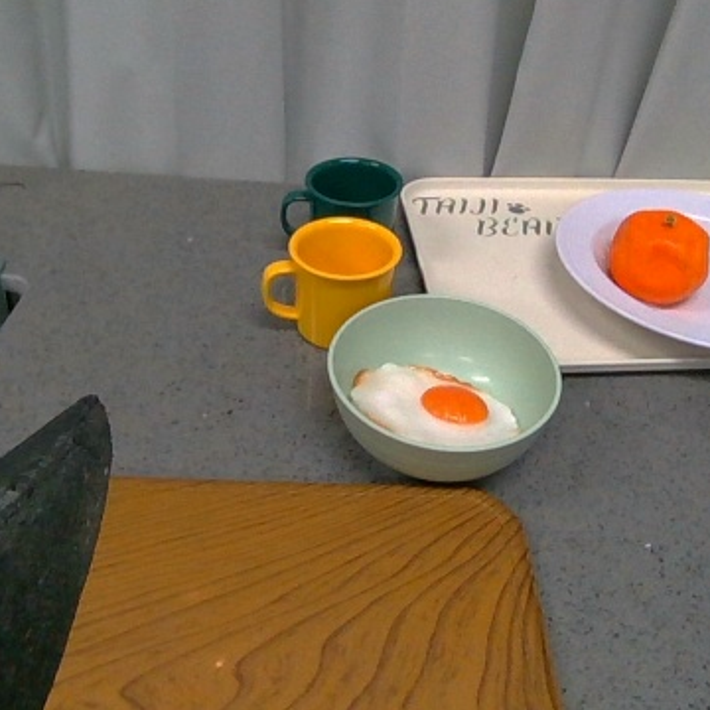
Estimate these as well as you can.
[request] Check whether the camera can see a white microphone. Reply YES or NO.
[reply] NO
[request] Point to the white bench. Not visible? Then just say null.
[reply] null
